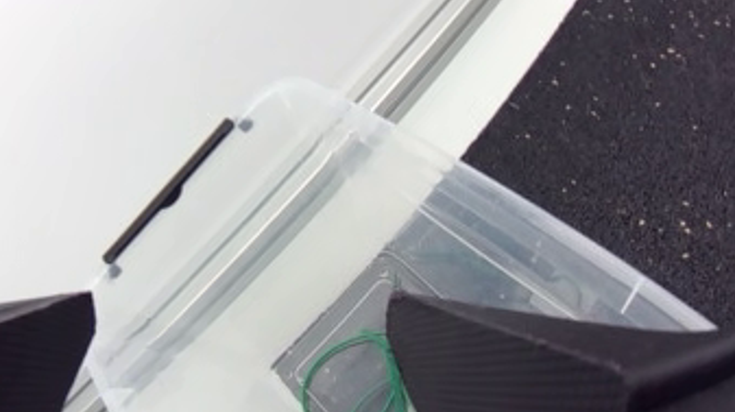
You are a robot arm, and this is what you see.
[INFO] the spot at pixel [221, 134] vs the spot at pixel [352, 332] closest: The spot at pixel [221, 134].
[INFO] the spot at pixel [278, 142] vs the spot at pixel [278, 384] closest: The spot at pixel [278, 384].
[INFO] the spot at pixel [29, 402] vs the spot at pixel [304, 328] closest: The spot at pixel [29, 402].
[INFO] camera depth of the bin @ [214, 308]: 17 inches.
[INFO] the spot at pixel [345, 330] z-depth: 15 inches.
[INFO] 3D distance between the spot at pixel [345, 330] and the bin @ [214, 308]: 5 inches.
